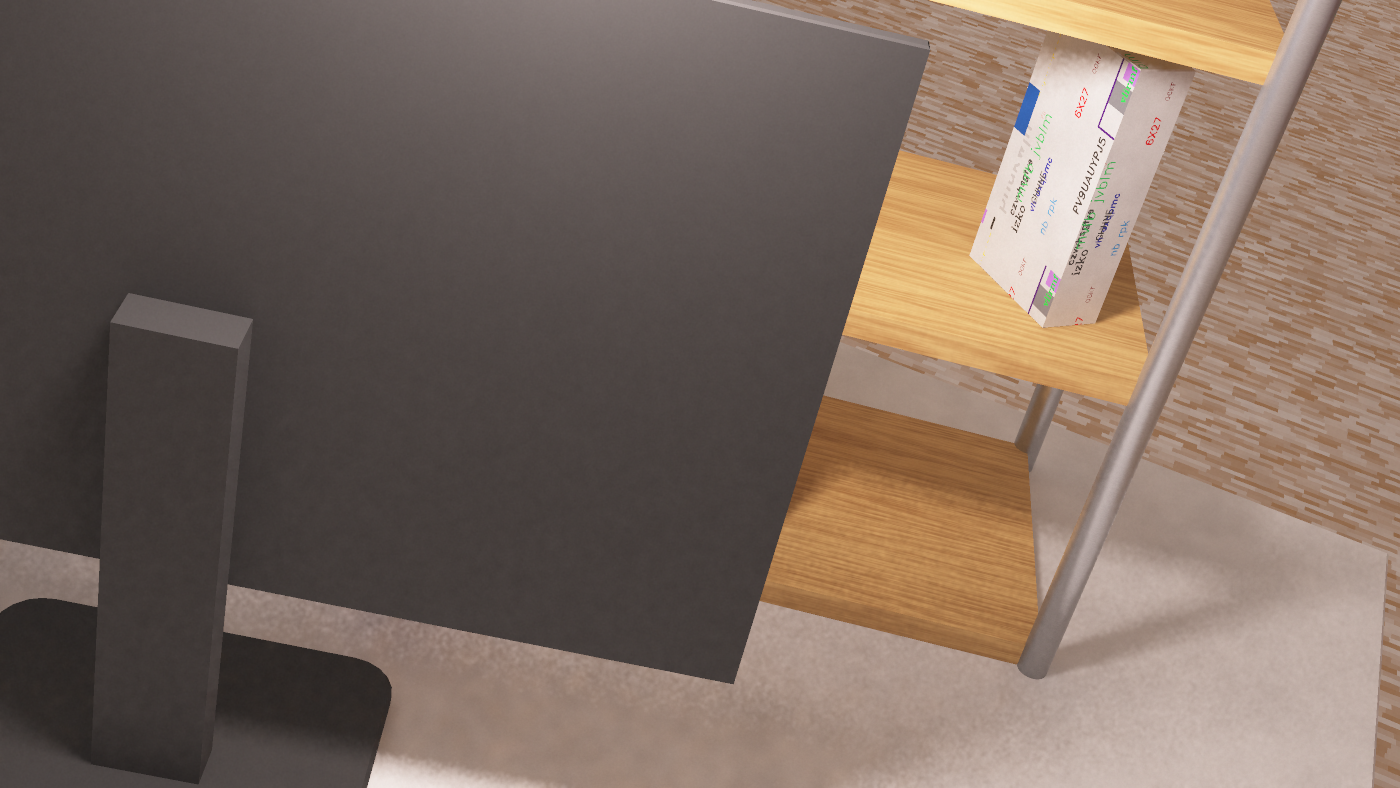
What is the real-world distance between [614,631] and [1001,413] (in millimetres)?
600

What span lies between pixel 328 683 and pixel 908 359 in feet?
5.69

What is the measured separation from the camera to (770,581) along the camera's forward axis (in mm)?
1147

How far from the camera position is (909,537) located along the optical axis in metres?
1.22

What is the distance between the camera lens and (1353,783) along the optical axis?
3.728ft

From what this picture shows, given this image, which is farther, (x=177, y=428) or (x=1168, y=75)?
(x=1168, y=75)

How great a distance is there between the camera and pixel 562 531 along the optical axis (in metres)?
0.85

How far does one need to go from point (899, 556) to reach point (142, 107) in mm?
624

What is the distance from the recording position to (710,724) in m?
1.05

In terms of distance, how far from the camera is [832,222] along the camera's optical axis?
758 mm

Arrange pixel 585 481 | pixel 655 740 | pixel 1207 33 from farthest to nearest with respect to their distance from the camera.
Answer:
pixel 655 740
pixel 1207 33
pixel 585 481

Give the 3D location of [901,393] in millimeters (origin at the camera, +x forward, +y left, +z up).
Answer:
(1402, -157, 0)

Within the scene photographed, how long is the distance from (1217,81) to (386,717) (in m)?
3.29

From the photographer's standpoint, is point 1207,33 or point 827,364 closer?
point 827,364

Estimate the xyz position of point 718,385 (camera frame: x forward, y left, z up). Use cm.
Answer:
(80.6, -0.8, 0.4)

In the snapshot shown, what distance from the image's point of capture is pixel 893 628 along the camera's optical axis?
115.6 centimetres

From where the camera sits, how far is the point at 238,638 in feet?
3.33

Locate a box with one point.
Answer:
(1077, 175)
